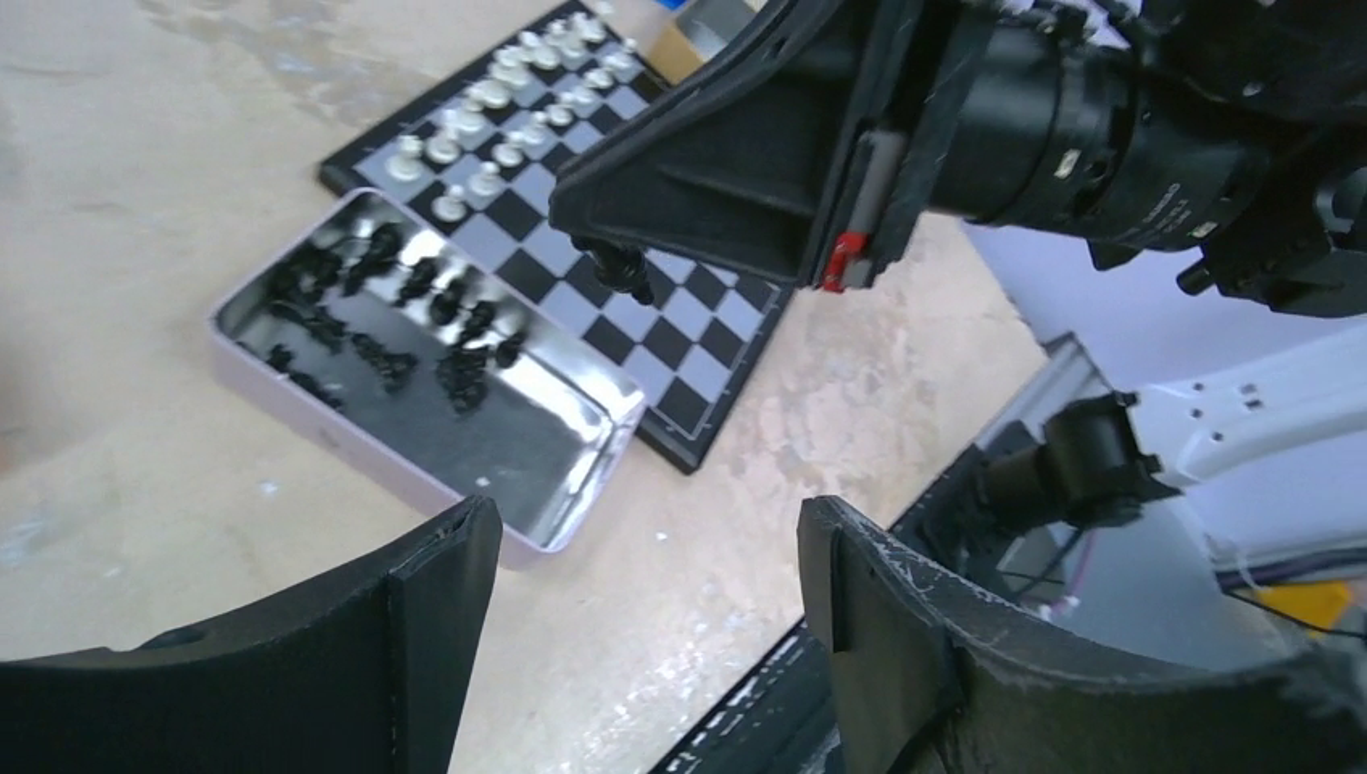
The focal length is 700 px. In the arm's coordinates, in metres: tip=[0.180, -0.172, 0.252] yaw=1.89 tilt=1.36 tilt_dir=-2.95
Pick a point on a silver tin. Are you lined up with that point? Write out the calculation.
Silver tin: pixel (329, 426)
Spot straight below the gripper: (425, 651)
Gap right in the image ≈ -0.065 m
Gap up in the image ≈ 0.089 m
Image right, in the arm's axes = (cos(yaw), sin(yaw)) = (cos(1.89), sin(1.89)) = (-0.314, 0.949)
Image up, in the arm's axes = (-sin(yaw), cos(yaw)) = (-0.949, -0.314)
Move = gap right · image right + gap up · image up = -0.065 · (-0.314, 0.949) + 0.089 · (-0.949, -0.314) = (-0.064, -0.090) m
New position = tip + move = (0.180, -0.172) + (-0.064, -0.090) = (0.116, -0.262) m
Length of the move = √((-0.064)² + (-0.090)²) = 0.110 m
Lined up (within 0.02 m)? 0.110 ≥ 0.02, so no
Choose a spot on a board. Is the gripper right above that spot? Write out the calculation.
Board: pixel (645, 334)
Spot straight below the gripper: (425, 651)
Gap right in the image ≈ 0.100 m
Gap up in the image ≈ 0.202 m
Image right, in the arm's axes = (cos(yaw), sin(yaw)) = (cos(1.89), sin(1.89)) = (-0.314, 0.949)
Image up, in the arm's axes = (-sin(yaw), cos(yaw)) = (-0.949, -0.314)
Move = gap right · image right + gap up · image up = 0.100 · (-0.314, 0.949) + 0.202 · (-0.949, -0.314) = (-0.223, 0.031) m
New position = tip + move = (0.180, -0.172) + (-0.223, 0.031) = (-0.043, -0.141) m
Length of the move = √((-0.223)² + 0.031²) = 0.225 m
Lined up (within 0.02 m)? 0.225 ≥ 0.02, so no
